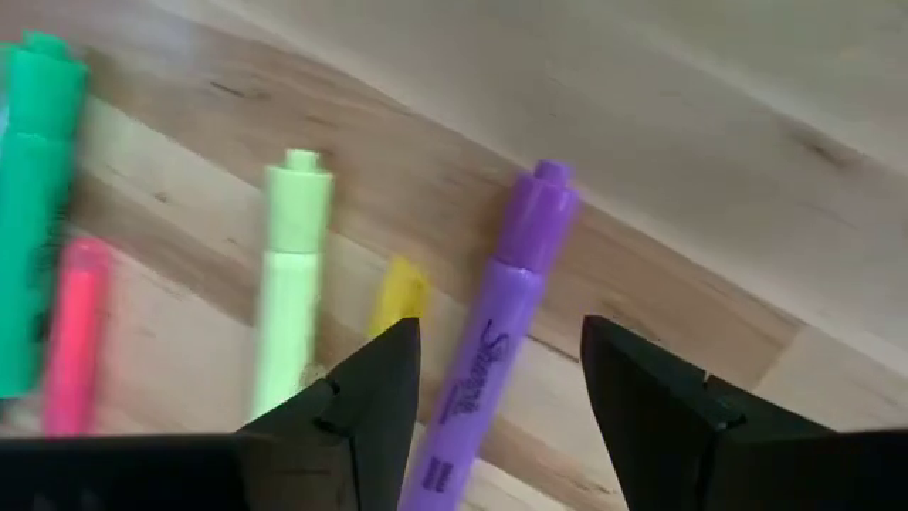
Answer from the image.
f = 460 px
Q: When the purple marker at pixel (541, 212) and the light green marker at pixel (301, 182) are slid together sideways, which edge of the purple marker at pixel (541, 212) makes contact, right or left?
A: left
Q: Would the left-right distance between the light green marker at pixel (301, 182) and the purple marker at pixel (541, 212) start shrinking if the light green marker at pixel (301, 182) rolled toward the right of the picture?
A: yes
